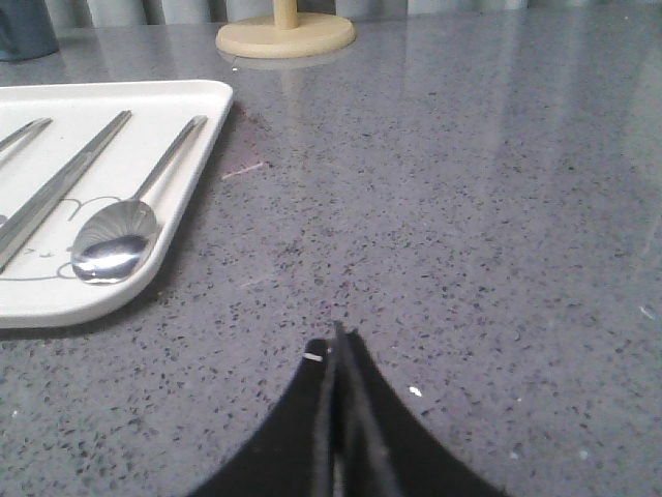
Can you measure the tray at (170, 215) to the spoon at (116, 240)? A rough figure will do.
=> Roughly 1 inch in a straight line.
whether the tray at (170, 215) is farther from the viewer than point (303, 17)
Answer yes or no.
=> no
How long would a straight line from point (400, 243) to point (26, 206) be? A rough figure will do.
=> I get 8 inches.
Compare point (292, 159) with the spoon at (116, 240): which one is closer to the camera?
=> The spoon at (116, 240), it seems.
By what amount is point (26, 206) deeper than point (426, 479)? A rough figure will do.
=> Roughly 8 inches.
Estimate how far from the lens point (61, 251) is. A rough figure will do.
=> 10 inches or so.
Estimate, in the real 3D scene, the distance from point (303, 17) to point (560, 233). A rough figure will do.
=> 18 inches
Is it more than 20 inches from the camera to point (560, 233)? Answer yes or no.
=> no
